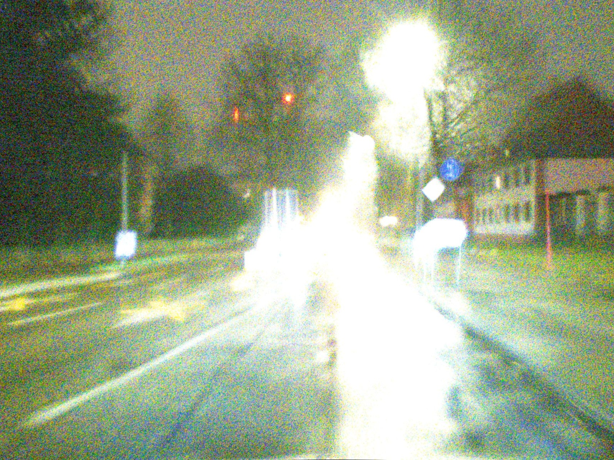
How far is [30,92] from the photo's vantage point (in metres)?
29.5

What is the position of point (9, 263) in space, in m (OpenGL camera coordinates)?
(-10.08, -1.09, -21.47)

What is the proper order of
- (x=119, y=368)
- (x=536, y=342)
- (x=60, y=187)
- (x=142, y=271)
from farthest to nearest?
(x=60, y=187)
(x=142, y=271)
(x=536, y=342)
(x=119, y=368)

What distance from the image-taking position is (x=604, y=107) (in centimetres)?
4976

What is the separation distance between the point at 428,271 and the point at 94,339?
45.0 ft

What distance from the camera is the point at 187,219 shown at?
187 feet

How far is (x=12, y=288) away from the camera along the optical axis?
14908 millimetres

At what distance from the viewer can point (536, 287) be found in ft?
50.5

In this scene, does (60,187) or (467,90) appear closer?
(467,90)

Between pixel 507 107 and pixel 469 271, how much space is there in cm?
681

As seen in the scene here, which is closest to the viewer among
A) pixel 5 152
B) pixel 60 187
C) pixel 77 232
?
pixel 5 152

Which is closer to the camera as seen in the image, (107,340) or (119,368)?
(119,368)

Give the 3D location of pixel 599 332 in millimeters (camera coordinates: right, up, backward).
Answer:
(4312, -1451, -8988)

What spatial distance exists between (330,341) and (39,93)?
84.4ft

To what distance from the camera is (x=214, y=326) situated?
10155 mm

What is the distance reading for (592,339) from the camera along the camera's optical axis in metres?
8.61

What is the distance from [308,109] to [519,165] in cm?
2108

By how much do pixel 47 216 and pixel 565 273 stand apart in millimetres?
23285

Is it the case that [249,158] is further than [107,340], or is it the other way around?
[249,158]

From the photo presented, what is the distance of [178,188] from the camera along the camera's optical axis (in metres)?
59.0

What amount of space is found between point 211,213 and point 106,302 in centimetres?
4410

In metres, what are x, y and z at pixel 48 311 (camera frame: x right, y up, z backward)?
(-4.82, -1.45, -11.79)

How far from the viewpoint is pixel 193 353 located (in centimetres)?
801
